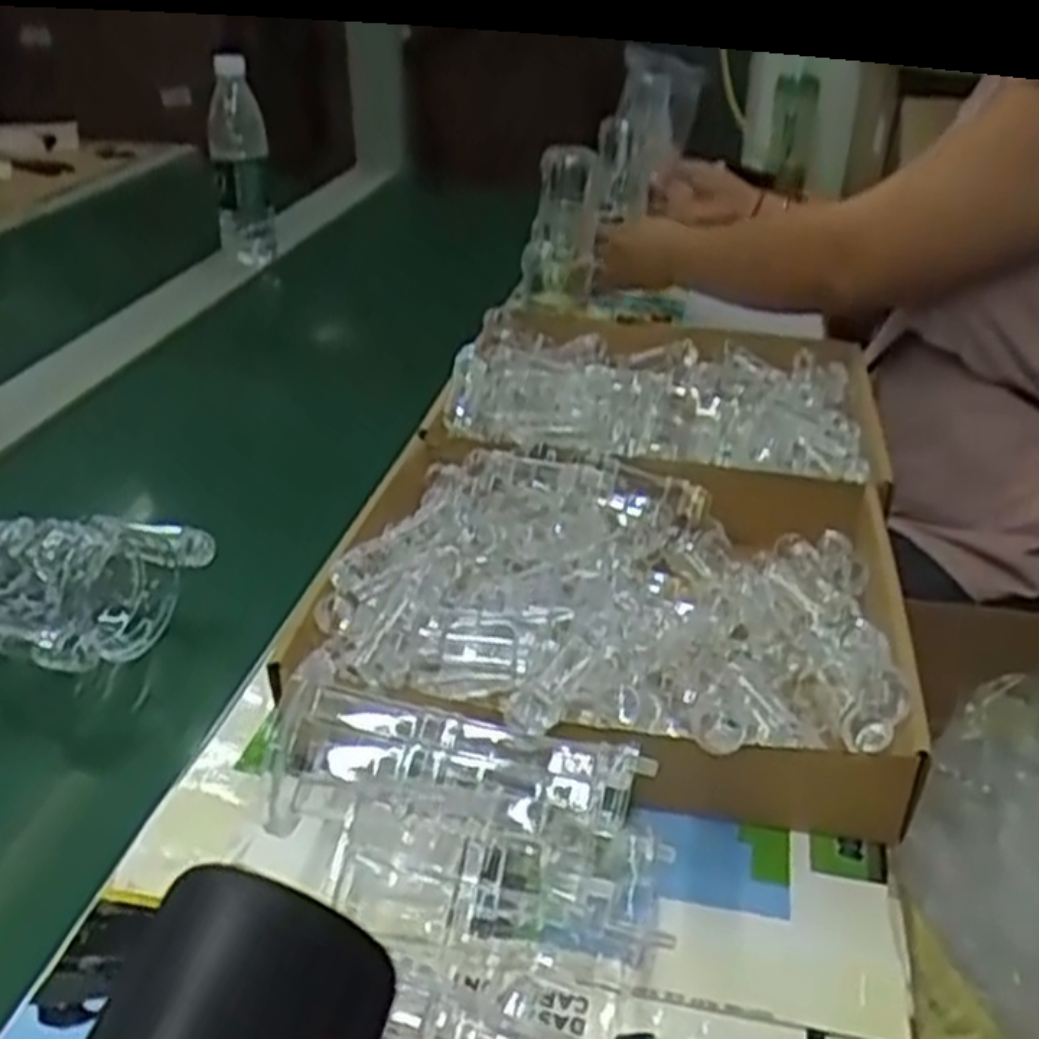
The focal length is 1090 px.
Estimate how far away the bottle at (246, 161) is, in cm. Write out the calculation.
Edges: (230, 53), (249, 267)
Actual size ≈ 25.6 cm
Size in the image = √((249 − 230)² + (267 − 53)²) = 215 px
Depth = focal length × actual size ÷ size in the image = 1090 × 25.6 ÷ 215 = 129.8 cm
